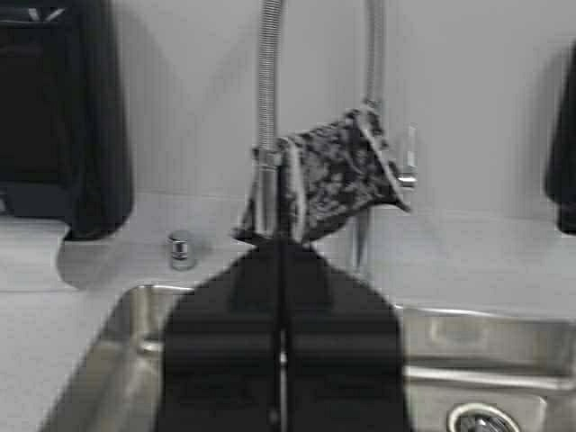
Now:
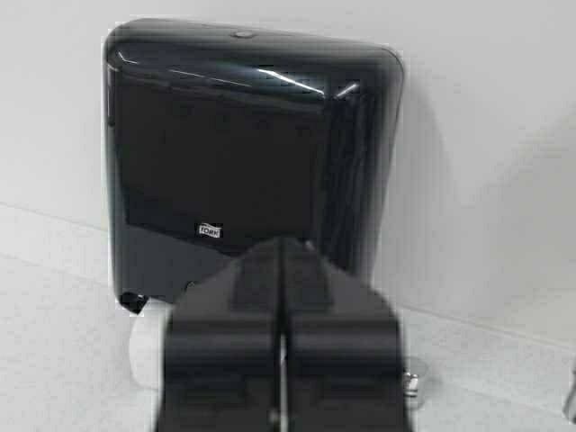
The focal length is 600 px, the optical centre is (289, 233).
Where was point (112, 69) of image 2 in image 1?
out of view
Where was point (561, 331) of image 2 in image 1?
hidden
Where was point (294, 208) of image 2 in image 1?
[38, 112]
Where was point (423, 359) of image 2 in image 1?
[194, 233]
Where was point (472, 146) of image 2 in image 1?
[188, 53]
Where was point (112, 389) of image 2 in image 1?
out of view
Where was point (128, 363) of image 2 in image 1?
out of view
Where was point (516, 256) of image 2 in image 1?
[241, 136]
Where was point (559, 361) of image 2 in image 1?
hidden
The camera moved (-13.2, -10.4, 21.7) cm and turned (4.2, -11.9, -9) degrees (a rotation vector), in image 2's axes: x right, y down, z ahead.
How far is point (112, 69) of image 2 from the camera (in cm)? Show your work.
Match in image 1: out of view, so can't triangulate
Depth ≈ 59.8 cm
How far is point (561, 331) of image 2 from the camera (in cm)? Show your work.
Match in image 1: hidden, so can't triangulate
Depth ≈ 72.5 cm
